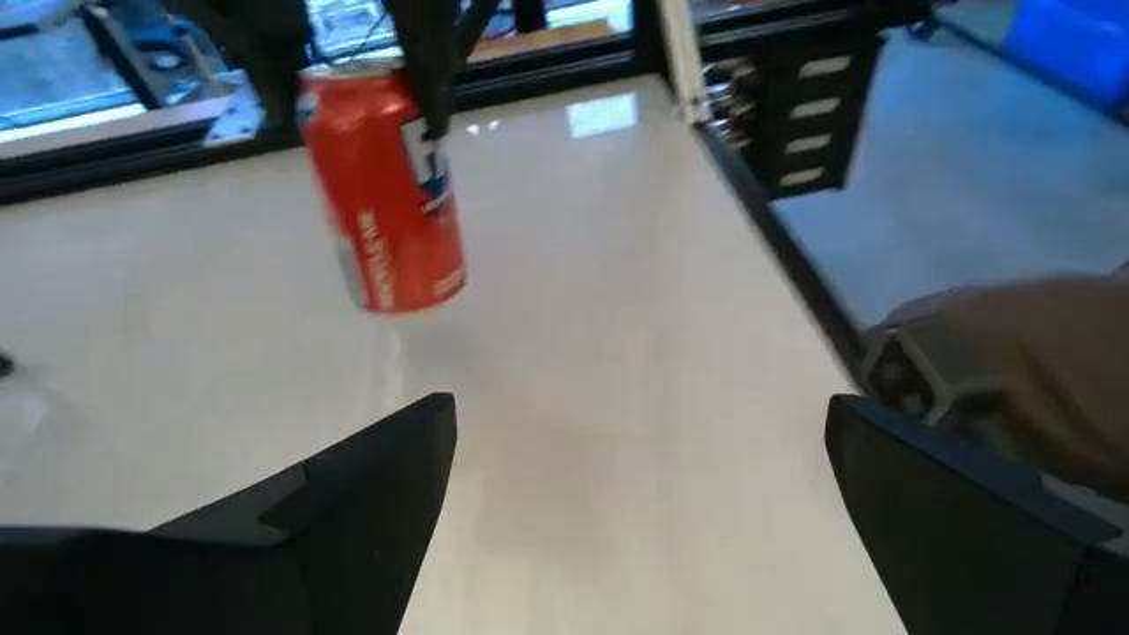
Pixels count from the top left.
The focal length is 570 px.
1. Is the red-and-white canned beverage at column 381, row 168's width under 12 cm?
yes
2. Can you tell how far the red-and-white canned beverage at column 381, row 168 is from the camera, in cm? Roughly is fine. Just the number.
25
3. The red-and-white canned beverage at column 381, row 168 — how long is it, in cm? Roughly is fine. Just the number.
12
